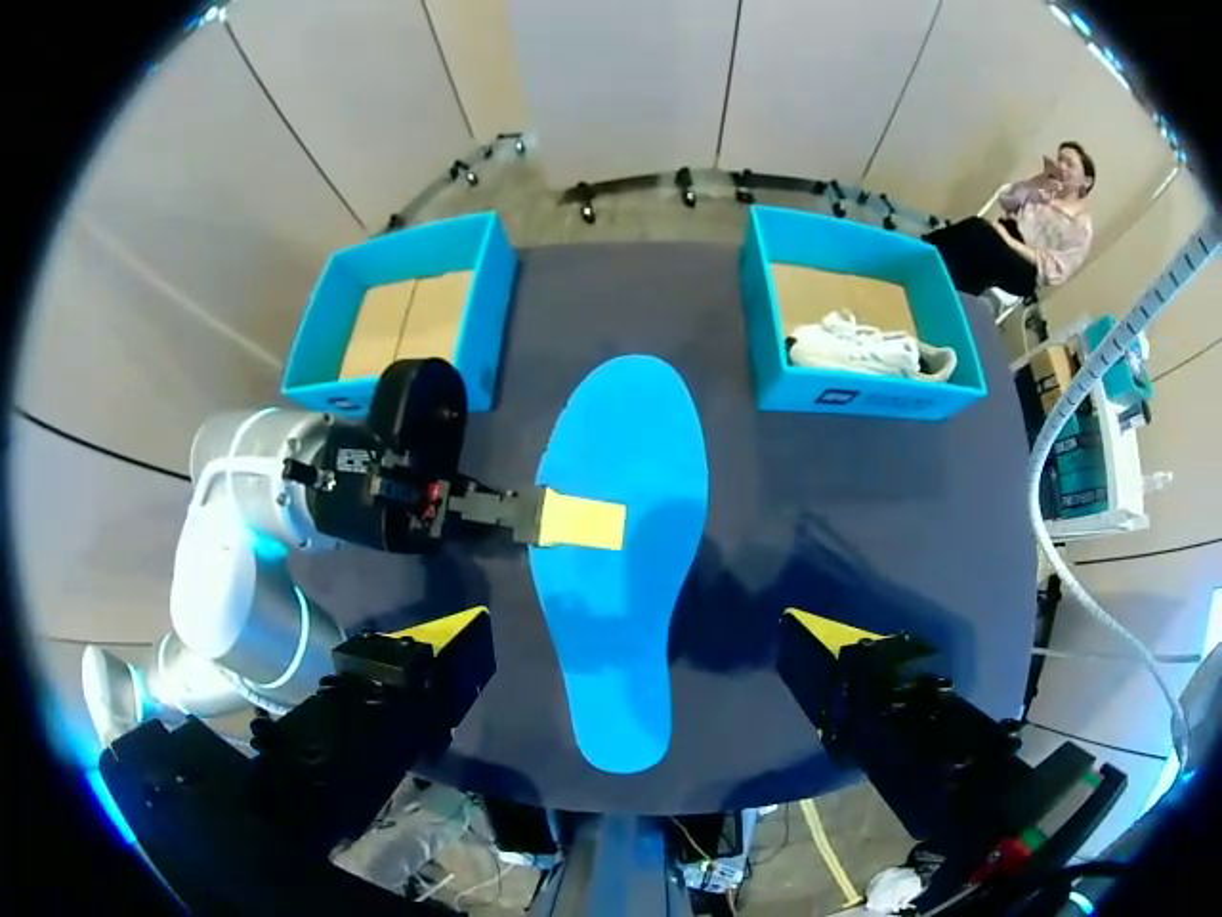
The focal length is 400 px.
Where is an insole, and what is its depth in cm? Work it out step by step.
Location: (625, 444)
Edges: (529, 552), (687, 571)
Apparent span = sqrt((687 - 529)^2 + (571 - 552)^2) = 159 px
Real span: about 7.9 cm
Depth = focal length * real span / apparent span = 400 * 7.9 / 159 = 19.9 cm
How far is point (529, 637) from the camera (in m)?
0.53
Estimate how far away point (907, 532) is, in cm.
54.2
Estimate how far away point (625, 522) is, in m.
0.20
